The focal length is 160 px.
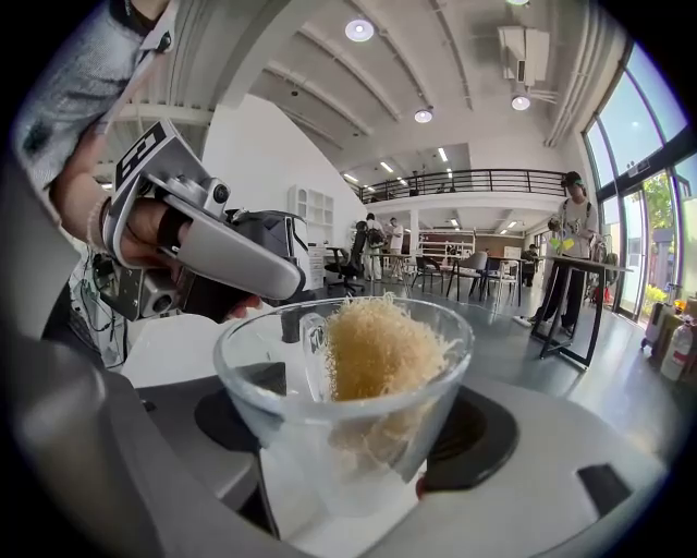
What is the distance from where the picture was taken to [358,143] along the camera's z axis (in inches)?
231.71

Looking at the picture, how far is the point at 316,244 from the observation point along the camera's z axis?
125.55 inches

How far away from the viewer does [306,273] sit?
5.796 ft

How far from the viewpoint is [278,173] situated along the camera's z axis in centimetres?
245.8

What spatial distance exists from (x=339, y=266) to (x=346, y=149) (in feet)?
22.770

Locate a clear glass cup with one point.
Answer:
[322,377]

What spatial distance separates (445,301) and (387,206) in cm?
482.1

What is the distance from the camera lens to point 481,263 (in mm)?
2022

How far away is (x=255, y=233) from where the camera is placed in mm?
1328

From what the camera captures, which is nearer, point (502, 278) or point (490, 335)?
point (490, 335)

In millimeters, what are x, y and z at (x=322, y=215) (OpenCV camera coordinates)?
(-560, -1403, 3252)

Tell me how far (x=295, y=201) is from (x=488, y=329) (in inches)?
130.10

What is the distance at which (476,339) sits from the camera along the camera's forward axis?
1.165m

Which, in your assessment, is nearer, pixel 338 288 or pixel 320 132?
pixel 338 288

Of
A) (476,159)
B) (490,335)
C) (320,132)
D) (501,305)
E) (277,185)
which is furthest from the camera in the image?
(320,132)

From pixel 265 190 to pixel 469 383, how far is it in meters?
3.365

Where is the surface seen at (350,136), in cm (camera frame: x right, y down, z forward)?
(1.0, -624.0, 567.8)

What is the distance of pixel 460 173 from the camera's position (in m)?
4.462
